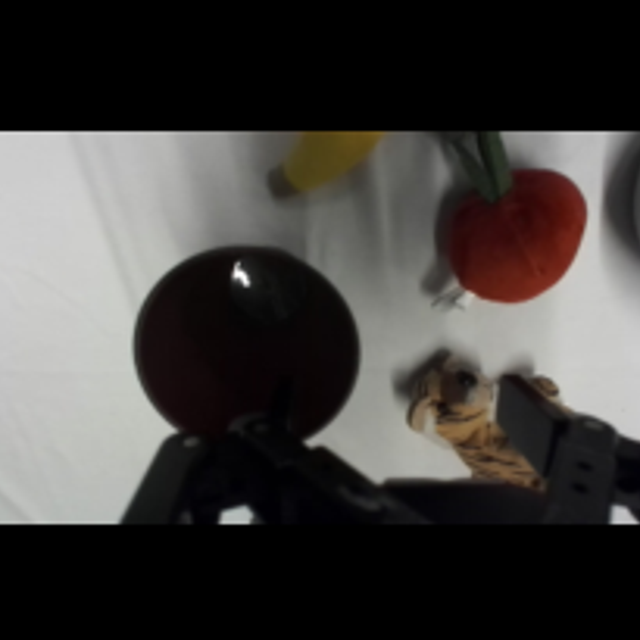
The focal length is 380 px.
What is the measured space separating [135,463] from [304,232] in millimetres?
237

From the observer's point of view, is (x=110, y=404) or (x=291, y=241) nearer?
(x=291, y=241)

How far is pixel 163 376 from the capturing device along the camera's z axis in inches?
6.70

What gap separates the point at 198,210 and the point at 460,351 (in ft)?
0.720

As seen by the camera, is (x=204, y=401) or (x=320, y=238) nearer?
(x=204, y=401)

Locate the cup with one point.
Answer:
[248,344]

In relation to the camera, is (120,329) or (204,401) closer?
(204,401)

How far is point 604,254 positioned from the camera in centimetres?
27.7

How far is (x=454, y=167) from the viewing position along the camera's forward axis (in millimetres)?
254

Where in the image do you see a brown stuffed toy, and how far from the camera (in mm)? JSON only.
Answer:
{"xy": [469, 416], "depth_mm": 261}

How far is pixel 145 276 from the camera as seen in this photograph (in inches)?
10.60

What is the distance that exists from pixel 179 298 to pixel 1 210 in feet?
0.547

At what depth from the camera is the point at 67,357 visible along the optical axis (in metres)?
0.286

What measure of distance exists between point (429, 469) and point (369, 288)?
0.588 ft

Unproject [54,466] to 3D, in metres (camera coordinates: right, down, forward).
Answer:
(-0.219, 0.122, 0.315)

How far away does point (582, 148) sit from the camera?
0.834 ft

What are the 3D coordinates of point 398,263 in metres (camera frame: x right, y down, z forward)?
(0.056, -0.041, 0.272)

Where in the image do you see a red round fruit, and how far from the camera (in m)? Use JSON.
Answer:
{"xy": [516, 232], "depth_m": 0.210}

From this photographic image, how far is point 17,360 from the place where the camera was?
0.286 metres

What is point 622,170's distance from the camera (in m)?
0.259
